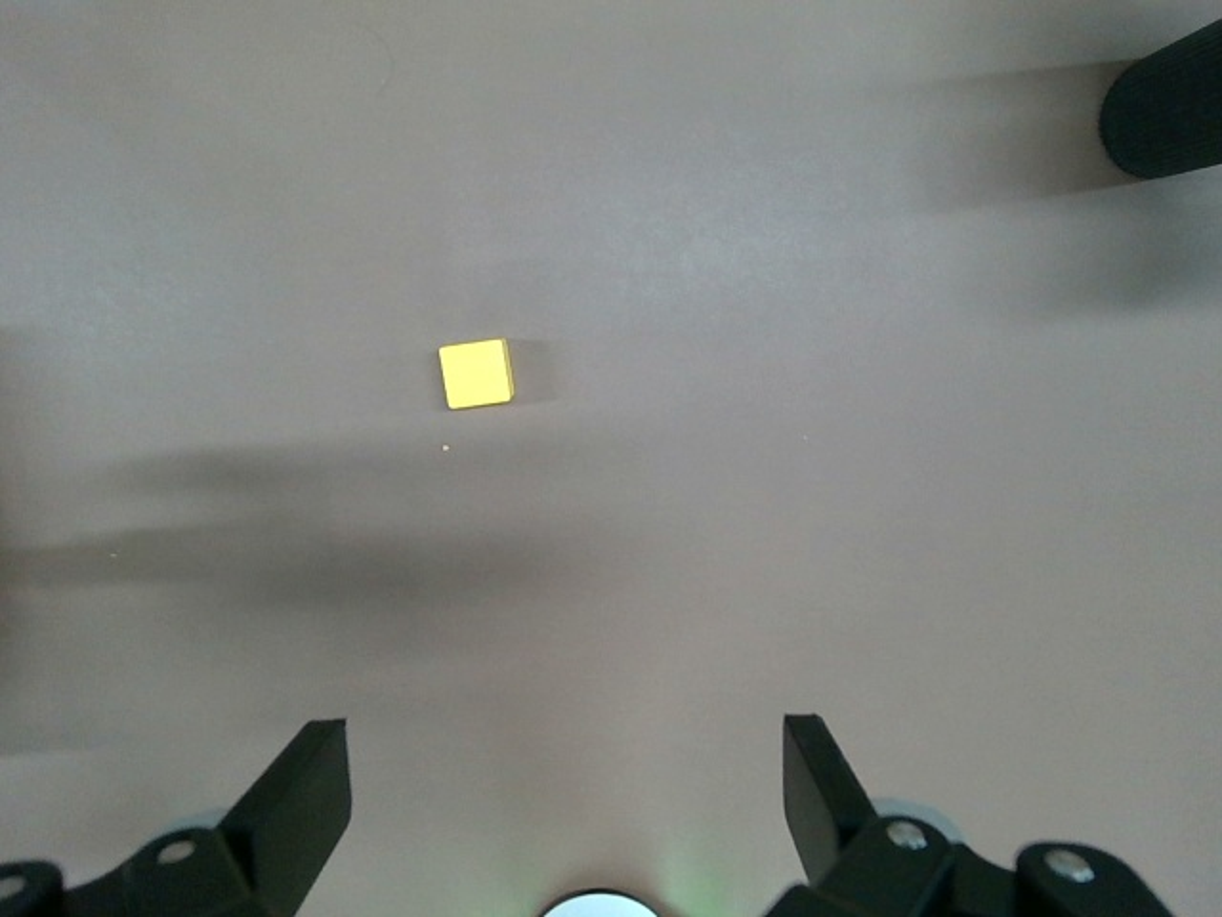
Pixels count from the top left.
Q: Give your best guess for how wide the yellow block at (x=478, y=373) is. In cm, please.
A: 5.3 centimeters
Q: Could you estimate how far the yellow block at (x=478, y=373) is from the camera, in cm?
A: 58.0 centimeters
